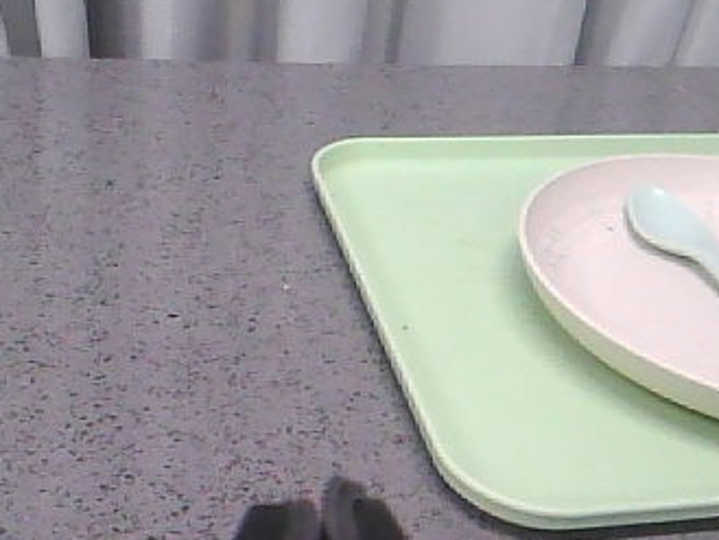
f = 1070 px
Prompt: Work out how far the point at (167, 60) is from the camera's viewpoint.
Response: Close to 63.7 cm.

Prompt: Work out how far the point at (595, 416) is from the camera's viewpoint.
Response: Close to 37.9 cm.

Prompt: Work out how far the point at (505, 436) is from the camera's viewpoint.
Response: Close to 36.4 cm.

